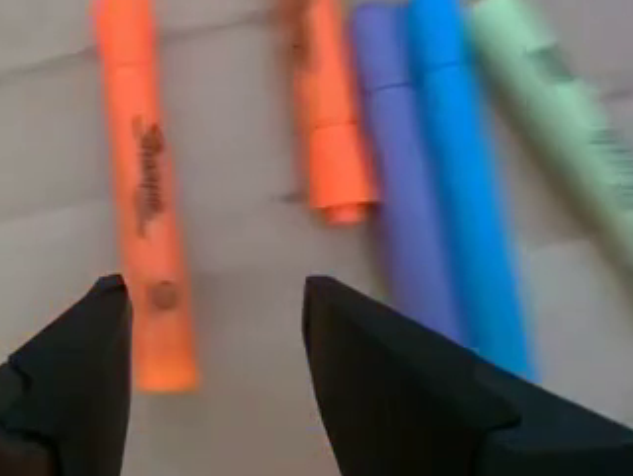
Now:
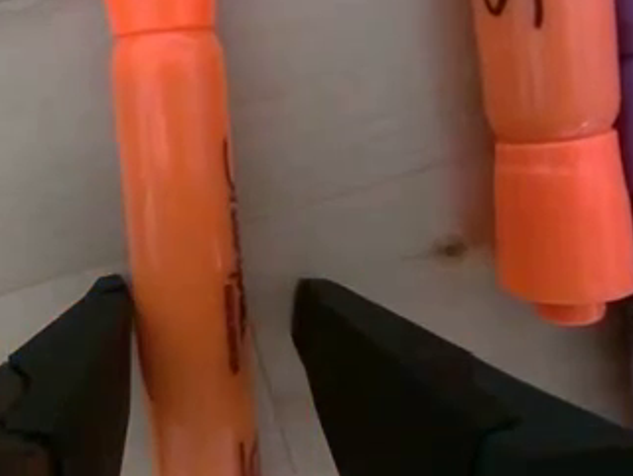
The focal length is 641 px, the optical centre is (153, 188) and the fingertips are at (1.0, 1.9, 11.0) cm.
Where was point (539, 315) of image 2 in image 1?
[329, 216]
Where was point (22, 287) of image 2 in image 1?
[49, 211]
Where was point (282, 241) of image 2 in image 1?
[197, 187]
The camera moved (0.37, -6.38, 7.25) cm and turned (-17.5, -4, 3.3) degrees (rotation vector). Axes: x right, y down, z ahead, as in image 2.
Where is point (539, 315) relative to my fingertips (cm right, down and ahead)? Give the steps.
Match in image 1: (329, 216)
Lens distortion: small
Corrected for the turn = (329, 216) rotated by (17.5, 4, -3.3) degrees = (382, 2)
Parallax in y = 2 − 315 = -313 px
Pixels from centre = 2 − 188 = -186 px
Depth = (focal length × move down − pixels from centre × move ahead) ÷ parallax = (641 × (-6.38) − (-186) × 7.25) ÷ (-313) = (-4089.58 − (-1348.5)) ÷ (-313) = -2741.08 ÷ (-313) = 8.8 cm
Right of the camera = (x − centre x) × depth ÷ focal length = (539 − 153) × 8.8 ÷ 641 = 5.3 cm
Down from the camera = (y − centre y) × depth ÷ focal length = (315 − 188) × 8.8 ÷ 641 = 1.7 cm
Offset = (right, down, depth) − fingertips = (5.3, 1.7, 8.8) − (1.0, 1.9, 11.0) = (4.3, -0.2, -2.2) cm
Between the fingers? maybe
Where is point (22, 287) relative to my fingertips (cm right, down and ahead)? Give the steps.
Match in image 1: (49, 211)
Lens distortion: small
Corrected for the turn = (49, 211) rotated by (17.5, 4, -3.3) degrees = (88, 17)
Parallax in y = 17 − 287 = -270 px
Pixels from centre = 17 − 188 = -171 px
Depth = (focal length × move down − pixels from centre × move ahead) ÷ parallax = (641 × (-6.38) − (-171) × 7.25) ÷ (-270) = (-4089.58 − (-1239.75)) ÷ (-270) = -2849.83 ÷ (-270) = 10.6 cm
Right of the camera = (x − centre x) × depth ÷ focal length = (22 − 153) × 10.6 ÷ 641 = -2.2 cm
Down from the camera = (y − centre y) × depth ÷ focal length = (287 − 188) × 10.6 ÷ 641 = 1.6 cm
Offset = (right, down, depth) − fingertips = (-2.2, 1.6, 10.6) − (1.0, 1.9, 11.0) = (-3.2, -0.3, -0.4) cm
Between the fingers? maybe
